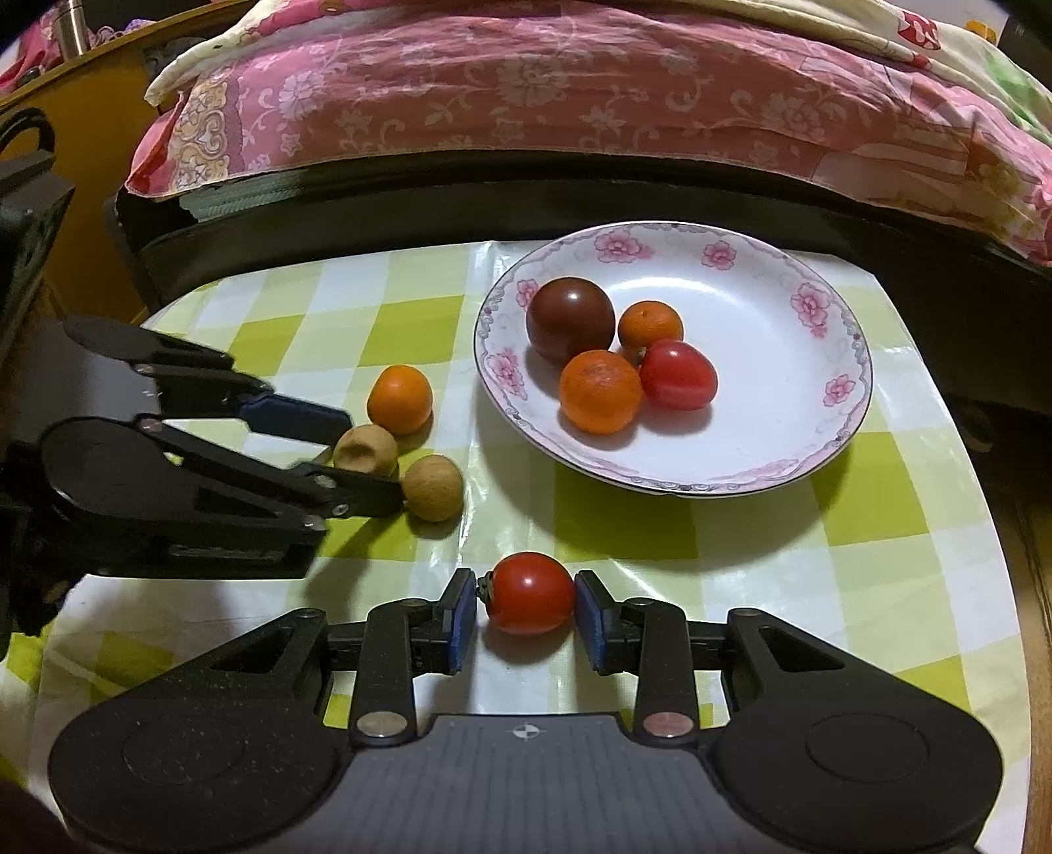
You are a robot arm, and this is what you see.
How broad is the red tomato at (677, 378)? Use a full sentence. The span of the red tomato at (677, 378) from edge to edge is 3.3 centimetres.
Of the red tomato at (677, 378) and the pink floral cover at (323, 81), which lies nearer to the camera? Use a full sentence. In the depth comparison of the red tomato at (677, 378) and the pink floral cover at (323, 81), the closer one is the red tomato.
